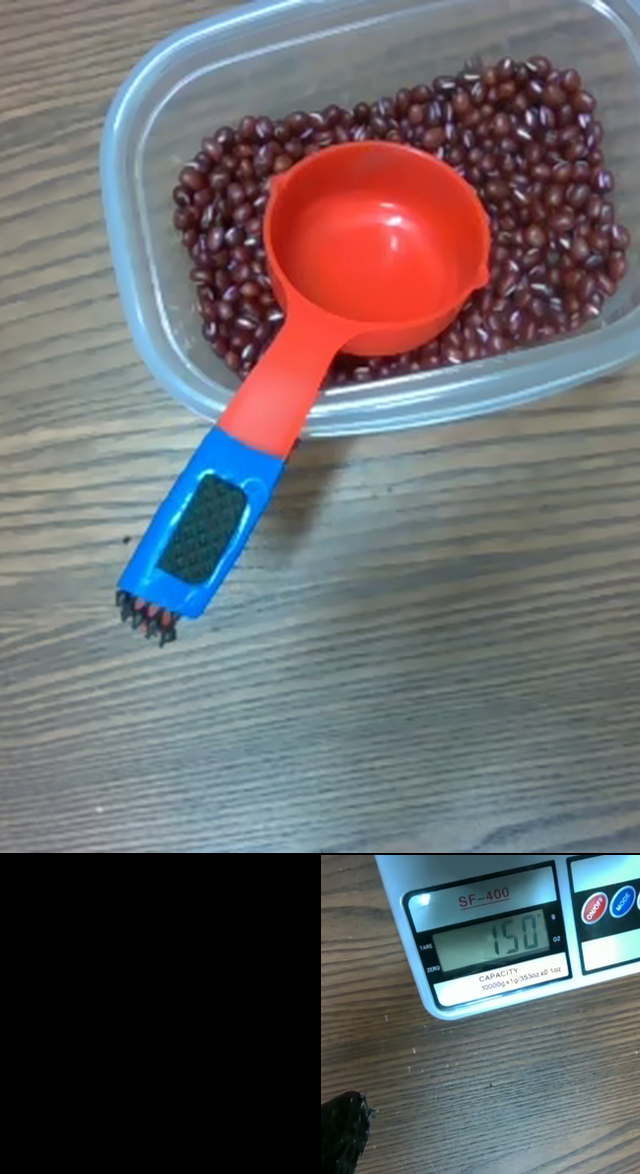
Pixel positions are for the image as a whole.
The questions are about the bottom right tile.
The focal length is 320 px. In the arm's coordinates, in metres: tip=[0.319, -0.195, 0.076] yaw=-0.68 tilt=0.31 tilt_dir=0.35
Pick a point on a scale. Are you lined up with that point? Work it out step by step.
Scale: at (551, 918)
Going straight down, the gripper lands at: (497, 1029)
Error right in the picture ≈ 0.024 m
Error up in the picture ≈ 0.059 m
Picture right, in the arm's axes = (cos(yaw), sin(yaw)) = (cos(-0.68), sin(-0.68)) = (0.778, -0.629)
Picture up, in the arm's axes = (-sin(yaw), cos(yaw)) = (0.629, 0.778)
Move = error right × picture right + error up × picture up = 0.024 × (0.778, -0.629) + 0.059 × (0.629, 0.778) = (0.056, 0.031) m
Target = tip + move = (0.319, -0.195) + (0.056, 0.031) = (0.375, -0.164) m
Length of the move = √(0.056² + 0.031²) = 0.064 m
Lined up (within 0.02 m)? 0.064 ≥ 0.02, so no
